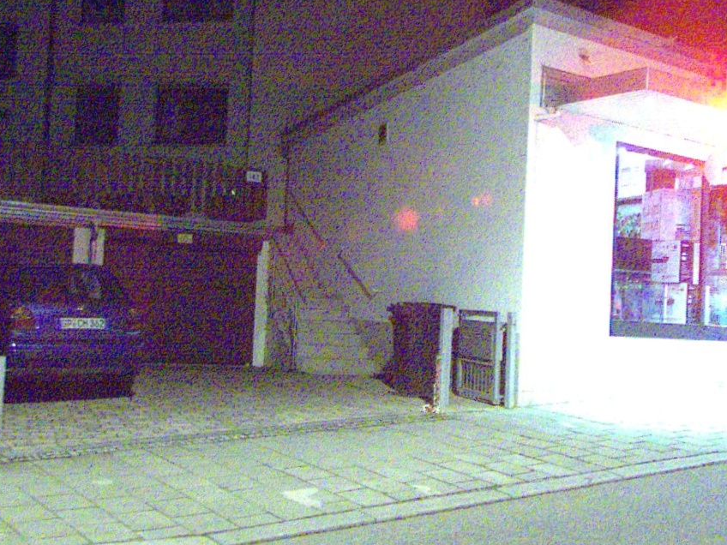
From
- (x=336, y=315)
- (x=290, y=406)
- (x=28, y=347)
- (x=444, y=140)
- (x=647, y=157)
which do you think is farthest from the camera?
(x=336, y=315)

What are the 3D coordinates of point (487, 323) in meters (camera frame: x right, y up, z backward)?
(1.31, -0.53, -9.63)

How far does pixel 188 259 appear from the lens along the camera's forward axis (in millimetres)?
13371

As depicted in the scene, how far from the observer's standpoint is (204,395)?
8.83m

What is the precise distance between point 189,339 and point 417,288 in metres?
4.00

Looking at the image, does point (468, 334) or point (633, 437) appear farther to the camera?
point (468, 334)

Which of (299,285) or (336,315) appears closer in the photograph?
(336,315)

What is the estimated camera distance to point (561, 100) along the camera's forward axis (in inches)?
392

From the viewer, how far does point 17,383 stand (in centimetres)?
874

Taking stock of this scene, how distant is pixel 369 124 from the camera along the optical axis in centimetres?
1327

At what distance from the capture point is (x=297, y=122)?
52.8 ft

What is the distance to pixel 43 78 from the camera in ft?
60.6

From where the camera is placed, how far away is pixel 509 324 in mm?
9659

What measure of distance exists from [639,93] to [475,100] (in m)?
1.89

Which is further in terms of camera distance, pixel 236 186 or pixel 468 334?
pixel 236 186

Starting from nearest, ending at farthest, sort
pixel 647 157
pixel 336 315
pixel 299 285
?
pixel 647 157, pixel 336 315, pixel 299 285

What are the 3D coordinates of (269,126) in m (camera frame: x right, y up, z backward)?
(-1.99, 2.95, -17.69)

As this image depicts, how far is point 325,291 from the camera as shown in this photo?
14.6 metres

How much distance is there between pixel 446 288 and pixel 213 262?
436 centimetres

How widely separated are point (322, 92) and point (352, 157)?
423 cm

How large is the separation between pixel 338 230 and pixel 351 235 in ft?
1.78

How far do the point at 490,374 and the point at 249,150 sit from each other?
30.9 feet

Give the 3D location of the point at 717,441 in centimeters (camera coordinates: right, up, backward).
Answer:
(306, -144, -814)
